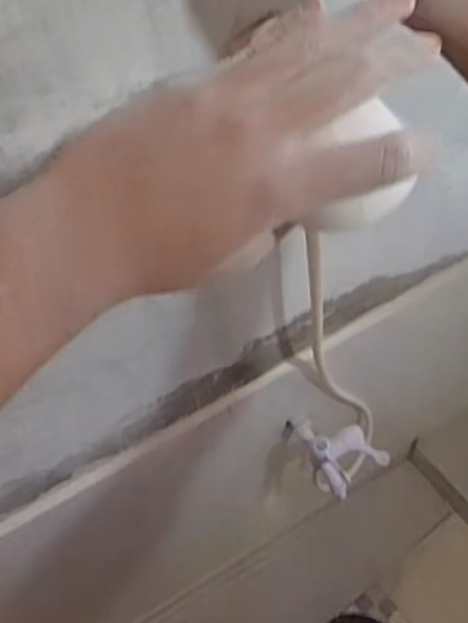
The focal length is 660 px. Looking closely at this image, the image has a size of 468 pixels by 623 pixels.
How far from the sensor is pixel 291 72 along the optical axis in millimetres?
255

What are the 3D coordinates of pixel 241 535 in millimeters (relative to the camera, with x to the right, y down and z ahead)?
(17, 541, 1651)

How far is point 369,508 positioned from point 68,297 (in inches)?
66.78

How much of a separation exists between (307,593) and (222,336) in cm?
121.5

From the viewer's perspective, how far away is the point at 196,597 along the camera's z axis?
1631 millimetres

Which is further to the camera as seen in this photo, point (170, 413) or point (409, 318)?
point (409, 318)

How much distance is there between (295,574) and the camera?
173.2cm

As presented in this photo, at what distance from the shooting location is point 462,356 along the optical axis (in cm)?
188.8

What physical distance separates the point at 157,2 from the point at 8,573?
4.290 ft

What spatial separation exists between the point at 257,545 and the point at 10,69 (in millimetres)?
1506

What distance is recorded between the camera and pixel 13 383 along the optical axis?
0.254 metres

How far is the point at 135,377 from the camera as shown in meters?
0.751

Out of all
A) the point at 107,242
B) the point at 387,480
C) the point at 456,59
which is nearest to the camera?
the point at 107,242

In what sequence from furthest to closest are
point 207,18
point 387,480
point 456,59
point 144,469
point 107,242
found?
point 387,480
point 144,469
point 207,18
point 456,59
point 107,242

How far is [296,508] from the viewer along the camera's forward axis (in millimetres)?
1712

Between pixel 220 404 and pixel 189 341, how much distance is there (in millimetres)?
222

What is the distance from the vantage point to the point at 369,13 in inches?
10.38

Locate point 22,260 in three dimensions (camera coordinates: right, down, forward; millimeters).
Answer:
(-78, -19, 246)

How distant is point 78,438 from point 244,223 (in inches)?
23.64

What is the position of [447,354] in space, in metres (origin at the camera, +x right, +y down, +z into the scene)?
(0.604, 0.120, 1.895)

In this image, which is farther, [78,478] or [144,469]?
[144,469]

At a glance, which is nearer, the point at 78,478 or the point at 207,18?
the point at 207,18

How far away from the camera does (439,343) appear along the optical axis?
1890 millimetres
